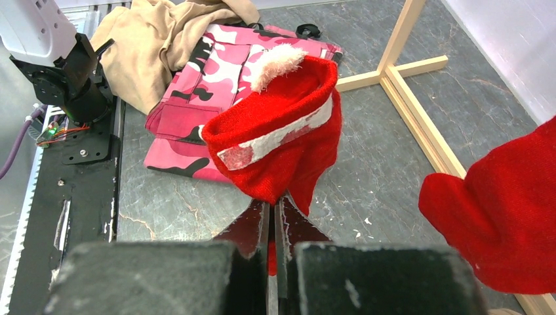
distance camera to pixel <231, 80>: 0.475 meters
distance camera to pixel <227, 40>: 0.512 meters
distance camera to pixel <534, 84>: 0.511 meters
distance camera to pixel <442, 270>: 0.032 meters
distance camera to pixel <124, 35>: 0.500 meters
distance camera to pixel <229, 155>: 0.101 meters
